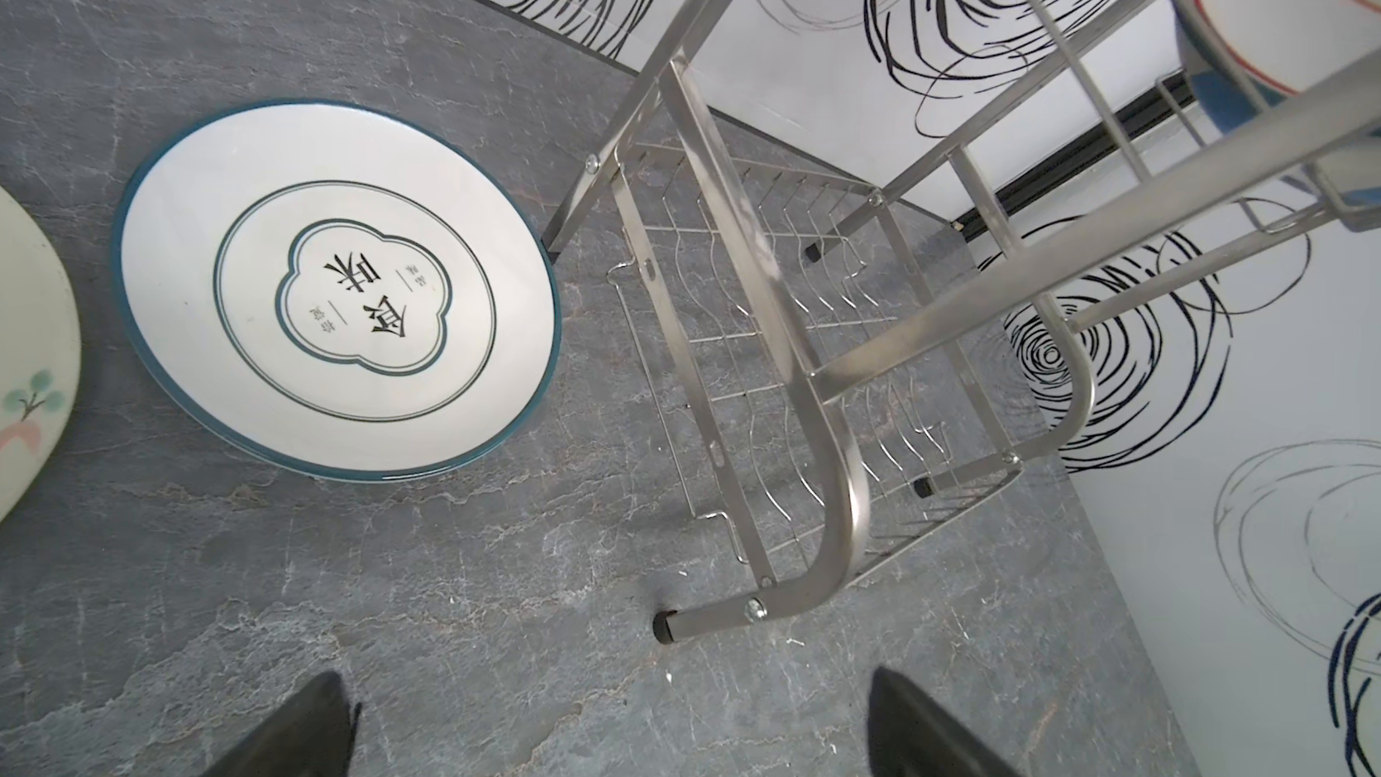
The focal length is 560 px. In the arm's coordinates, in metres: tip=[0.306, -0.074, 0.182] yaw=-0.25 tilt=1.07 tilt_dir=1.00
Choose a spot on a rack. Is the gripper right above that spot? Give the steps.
Rack: pixel (791, 358)
Spot straight below the gripper: (390, 709)
Offset right in the picture ≈ 0.097 m
Offset up in the picture ≈ 0.107 m
Picture right, in the arm's axes = (cos(yaw), sin(yaw)) = (cos(-0.25), sin(-0.25)) = (0.969, -0.247)
Picture up, in the arm's axes = (-sin(yaw), cos(yaw)) = (0.247, 0.969)
Move = offset right * picture right + offset up * picture up = 0.097 * (0.969, -0.247) + 0.107 * (0.247, 0.969) = (0.120, 0.080) m
Target = tip + move = (0.306, -0.074) + (0.120, 0.080) = (0.426, 0.006) m
Distance to move = sqrt(0.120^2 + 0.080^2) = 0.144 m
Lined up (within 0.02 m)? 0.144 >= 0.02, so no
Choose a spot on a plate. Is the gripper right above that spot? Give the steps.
Plate: pixel (333, 272)
Spot straight below the gripper: (390, 709)
Offset right in the picture ≈ -0.064 m
Offset up in the picture ≈ 0.181 m
Picture right, in the arm's axes = (cos(yaw), sin(yaw)) = (cos(-0.25), sin(-0.25)) = (0.969, -0.247)
Picture up, in the arm's axes = (-sin(yaw), cos(yaw)) = (0.247, 0.969)
Move = offset right * picture right + offset up * picture up = -0.064 * (0.969, -0.247) + 0.181 * (0.247, 0.969) = (-0.017, 0.191) m
Target = tip + move = (0.306, -0.074) + (-0.017, 0.191) = (0.289, 0.117) m
Distance to move = sqrt((-0.017)^2 + 0.191^2) = 0.192 m
Lined up (within 0.02 m)? 0.192 >= 0.02, so no
